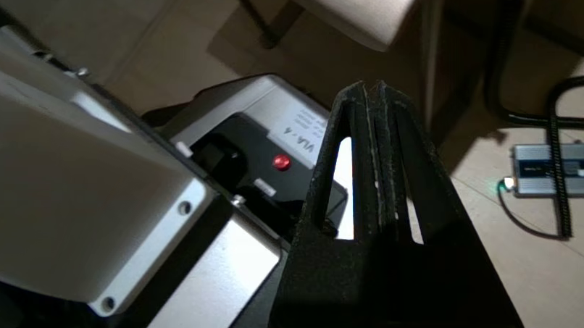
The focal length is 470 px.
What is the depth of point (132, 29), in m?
1.390
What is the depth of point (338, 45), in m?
1.271
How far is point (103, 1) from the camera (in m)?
1.436
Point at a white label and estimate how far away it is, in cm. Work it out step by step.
Pixel: (298, 132)
Edge pixels: (289, 152), (317, 114)
Apparent size = sqrt((317 - 289)^2 + (152 - 114)^2) = 47 px
Real size: about 8.6 cm
Distance from the camera = focal length * real size / apparent size = 470 * 8.6 / 47 = 86.0 cm
